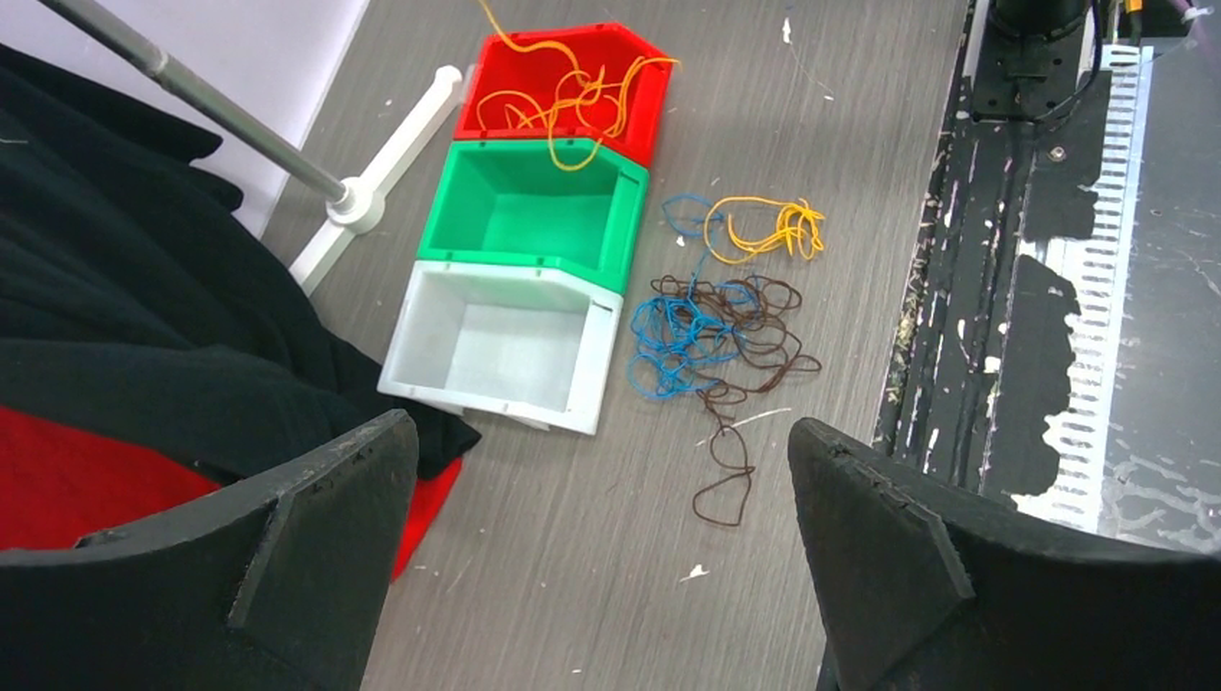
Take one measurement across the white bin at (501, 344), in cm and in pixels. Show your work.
Physical size ≈ 18.4 cm
Edges: (398, 318), (608, 363)
Size in the image = sqrt((608 - 398)^2 + (363 - 318)^2) = 215 px
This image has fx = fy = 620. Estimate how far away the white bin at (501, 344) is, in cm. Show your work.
Depth = focal length * physical size / size in the image = 620 * 18.4 / 215 = 53.1 cm
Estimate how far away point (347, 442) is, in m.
0.118
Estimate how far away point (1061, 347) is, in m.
0.434
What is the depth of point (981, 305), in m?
0.461
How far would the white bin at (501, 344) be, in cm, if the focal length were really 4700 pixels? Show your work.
Depth = focal length * physical size / size in the image = 4700 * 18.4 / 215 = 402.2 cm
